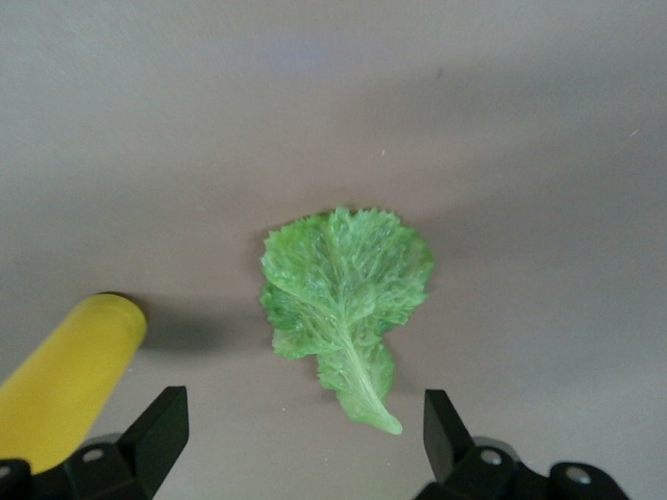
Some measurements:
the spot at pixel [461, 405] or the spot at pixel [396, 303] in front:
the spot at pixel [396, 303]
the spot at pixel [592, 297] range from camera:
29.9 cm
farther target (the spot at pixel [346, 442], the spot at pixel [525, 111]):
the spot at pixel [346, 442]
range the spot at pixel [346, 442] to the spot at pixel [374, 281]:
17.2 cm
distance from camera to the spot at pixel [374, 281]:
26.3 cm
